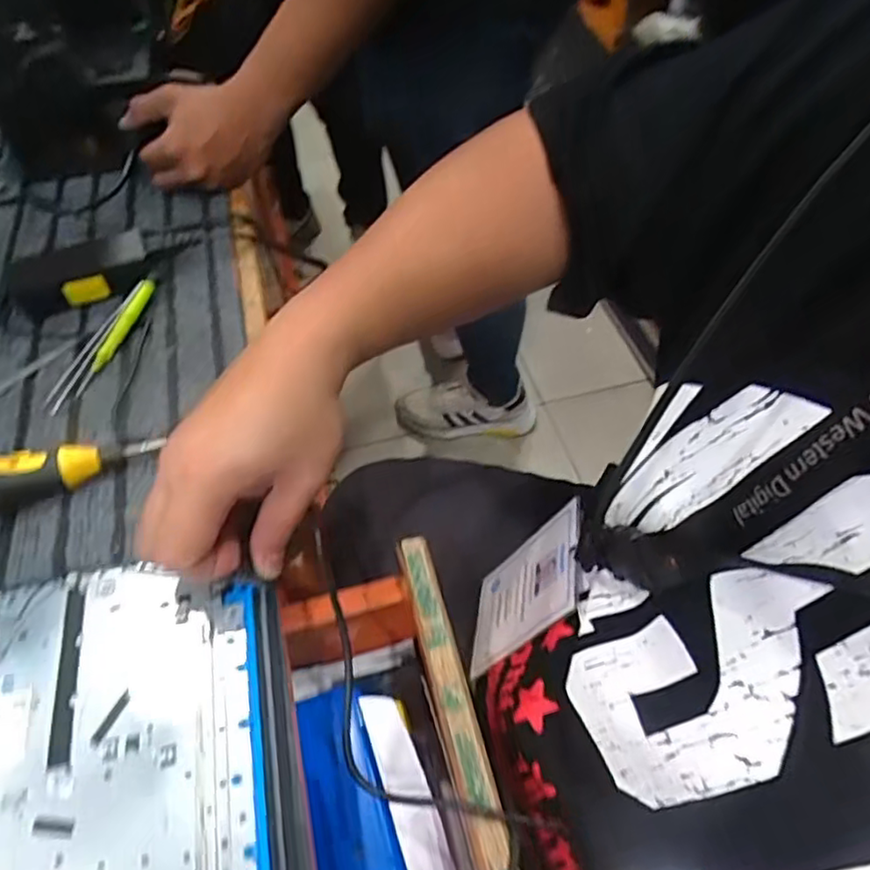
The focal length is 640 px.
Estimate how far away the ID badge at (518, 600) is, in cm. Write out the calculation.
Endpoints: (576, 498), (472, 681)
Physical span ≈ 15.2 cm
Apparent span = √((576 - 472)² + (681 - 498)²) = 210 px
Depth = focal length · physical span / apparent span = 640 · 15.2 / 210 = 46.3 cm
